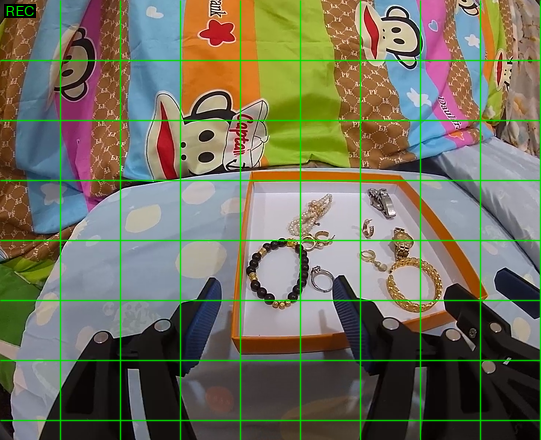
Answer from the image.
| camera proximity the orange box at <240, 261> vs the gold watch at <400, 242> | orange box |
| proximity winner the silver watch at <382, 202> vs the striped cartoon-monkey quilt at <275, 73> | silver watch |
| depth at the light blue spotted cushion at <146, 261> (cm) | 19.9 |
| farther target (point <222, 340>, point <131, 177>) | point <131, 177> |
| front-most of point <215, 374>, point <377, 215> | point <215, 374> |
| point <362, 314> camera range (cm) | 8.1 |
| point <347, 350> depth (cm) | 13.3 |
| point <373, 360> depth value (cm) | 6.0 |
